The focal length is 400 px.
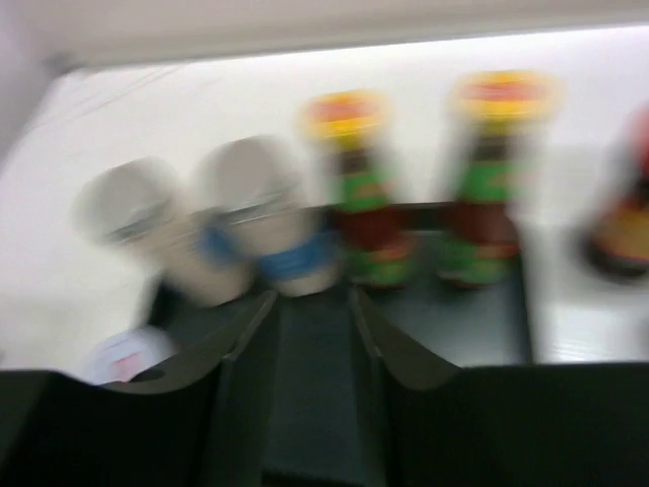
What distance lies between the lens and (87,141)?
1.807ft

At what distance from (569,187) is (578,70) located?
0.485 feet

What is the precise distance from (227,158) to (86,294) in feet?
0.926

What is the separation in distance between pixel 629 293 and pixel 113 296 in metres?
0.473

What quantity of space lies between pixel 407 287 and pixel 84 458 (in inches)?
12.45

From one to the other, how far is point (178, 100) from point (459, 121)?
1.215 feet

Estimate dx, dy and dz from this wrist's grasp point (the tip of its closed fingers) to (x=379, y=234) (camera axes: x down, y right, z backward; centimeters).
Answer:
(-2.8, 4.1, -12.3)

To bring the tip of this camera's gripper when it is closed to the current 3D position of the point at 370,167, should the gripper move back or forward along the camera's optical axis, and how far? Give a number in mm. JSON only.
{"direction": "forward", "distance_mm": 77}

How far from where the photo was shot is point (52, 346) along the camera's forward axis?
40.8 centimetres

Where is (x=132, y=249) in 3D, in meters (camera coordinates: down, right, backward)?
(0.001, -0.134, -0.275)

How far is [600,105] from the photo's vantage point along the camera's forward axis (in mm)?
384

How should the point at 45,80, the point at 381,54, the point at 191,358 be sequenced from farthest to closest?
the point at 45,80, the point at 381,54, the point at 191,358

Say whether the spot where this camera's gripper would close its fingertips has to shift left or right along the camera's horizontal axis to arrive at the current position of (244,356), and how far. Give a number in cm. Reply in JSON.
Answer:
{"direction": "left", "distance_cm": 1.8}

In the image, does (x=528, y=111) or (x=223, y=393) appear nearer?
(x=223, y=393)

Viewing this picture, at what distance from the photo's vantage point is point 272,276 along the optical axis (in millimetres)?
321

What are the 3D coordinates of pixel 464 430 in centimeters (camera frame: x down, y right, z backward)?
(2.3, 1.7, -5.0)

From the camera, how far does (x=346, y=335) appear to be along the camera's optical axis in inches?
13.39

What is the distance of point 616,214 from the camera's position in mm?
247

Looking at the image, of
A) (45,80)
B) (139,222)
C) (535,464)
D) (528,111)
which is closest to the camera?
(535,464)

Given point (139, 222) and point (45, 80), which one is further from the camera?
point (45, 80)

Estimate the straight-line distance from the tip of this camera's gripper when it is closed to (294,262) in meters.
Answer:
0.164

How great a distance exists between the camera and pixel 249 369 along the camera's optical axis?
0.392 feet

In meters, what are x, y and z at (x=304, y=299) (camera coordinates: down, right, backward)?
(0.048, -0.020, -0.364)

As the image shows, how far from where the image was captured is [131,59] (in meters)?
0.623

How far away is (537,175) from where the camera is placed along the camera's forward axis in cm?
36.5

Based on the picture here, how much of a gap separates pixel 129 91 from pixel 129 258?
28.9 cm

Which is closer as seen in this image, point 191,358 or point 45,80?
point 191,358
